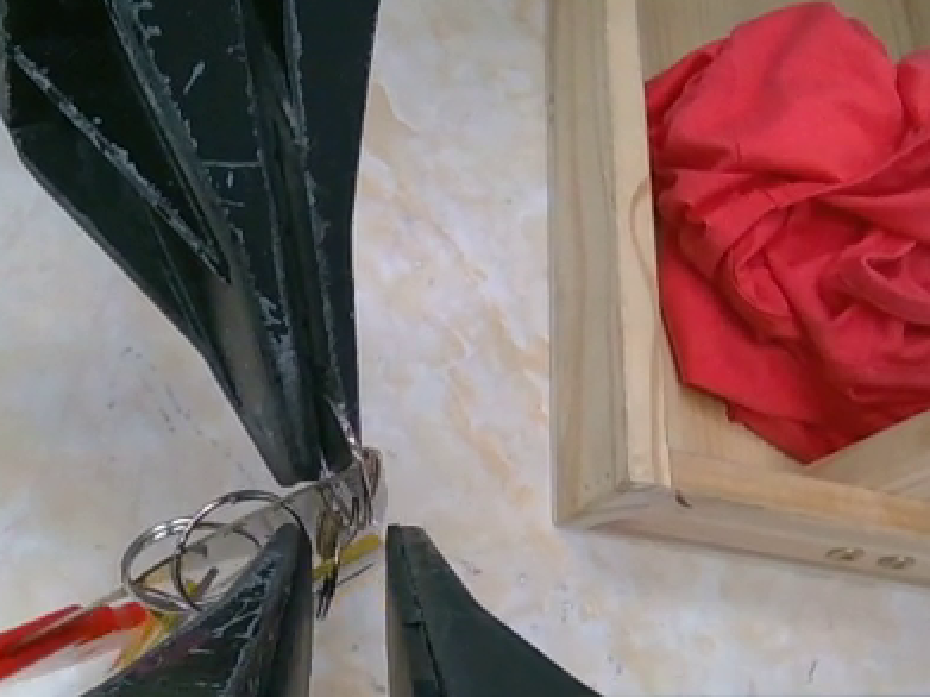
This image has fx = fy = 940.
Q: Under 15 inches from my fingertips to the red cloth seen at x=883, y=234?
A: yes
